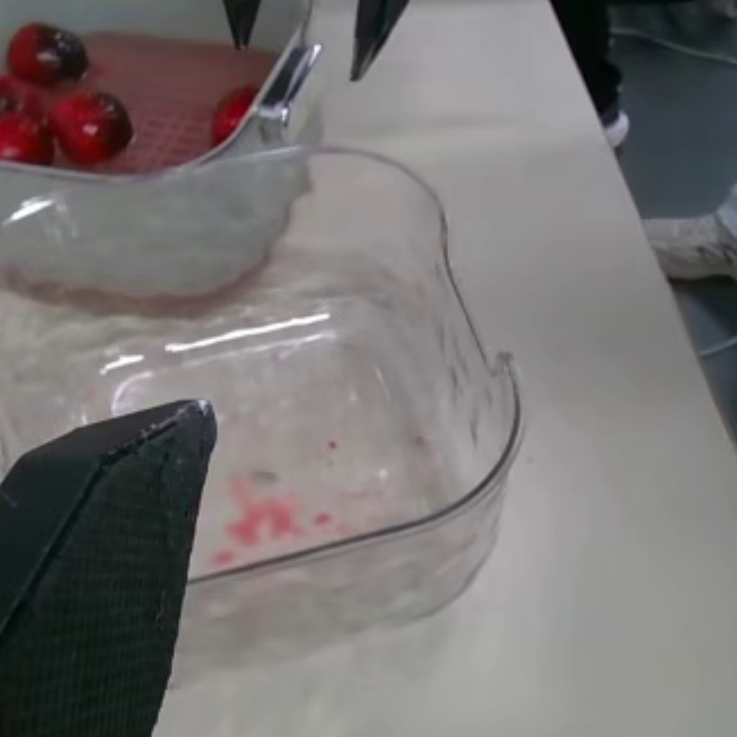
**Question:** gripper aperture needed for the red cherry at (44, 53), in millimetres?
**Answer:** 31 mm

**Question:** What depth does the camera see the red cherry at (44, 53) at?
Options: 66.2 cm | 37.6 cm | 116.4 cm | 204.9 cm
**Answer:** 37.6 cm

